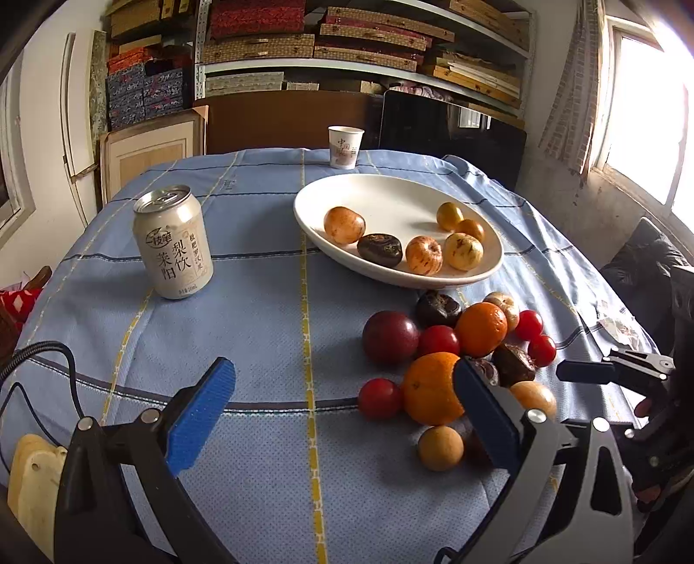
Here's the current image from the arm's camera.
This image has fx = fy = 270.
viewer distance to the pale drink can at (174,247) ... 0.177 meters
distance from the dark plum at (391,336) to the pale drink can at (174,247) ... 0.176 meters
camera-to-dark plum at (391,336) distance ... 0.172 meters
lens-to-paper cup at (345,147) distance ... 0.477 meters
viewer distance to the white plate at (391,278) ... 0.217 meters
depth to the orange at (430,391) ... 0.138 meters
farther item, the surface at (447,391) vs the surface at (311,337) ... the surface at (311,337)
